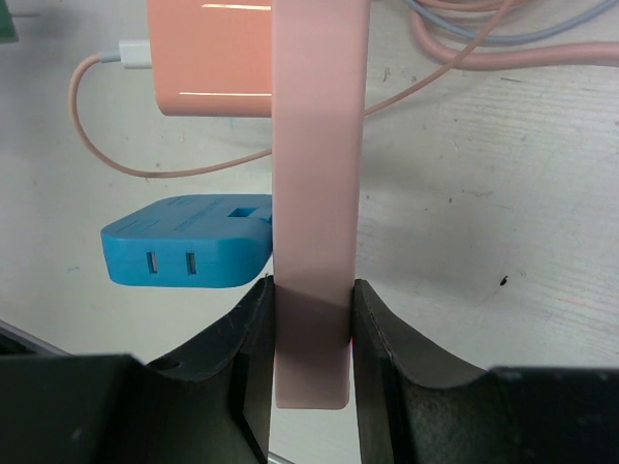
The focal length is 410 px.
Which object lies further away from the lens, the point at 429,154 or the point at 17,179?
the point at 17,179

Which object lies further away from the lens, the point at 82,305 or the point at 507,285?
the point at 82,305

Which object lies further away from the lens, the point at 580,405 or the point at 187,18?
the point at 187,18

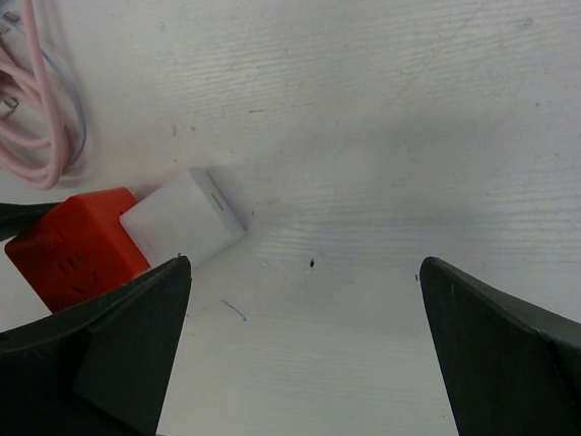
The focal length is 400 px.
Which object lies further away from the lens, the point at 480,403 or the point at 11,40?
the point at 11,40

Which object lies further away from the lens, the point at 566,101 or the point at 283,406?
the point at 283,406

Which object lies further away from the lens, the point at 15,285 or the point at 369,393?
the point at 15,285

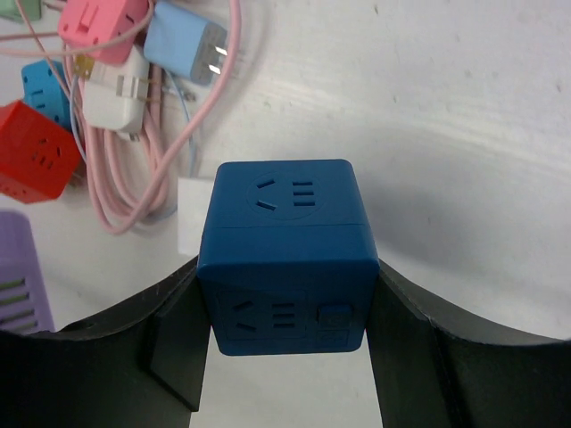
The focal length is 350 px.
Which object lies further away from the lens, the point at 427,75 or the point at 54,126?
the point at 54,126

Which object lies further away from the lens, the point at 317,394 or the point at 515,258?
the point at 317,394

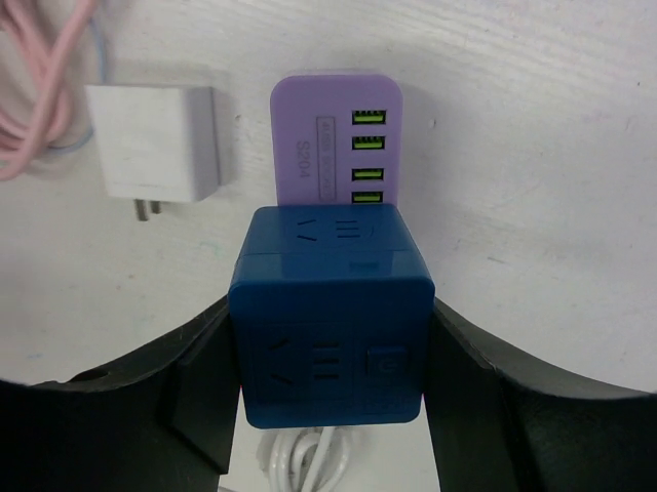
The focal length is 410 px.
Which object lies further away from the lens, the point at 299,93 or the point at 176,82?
the point at 176,82

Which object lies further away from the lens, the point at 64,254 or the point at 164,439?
the point at 64,254

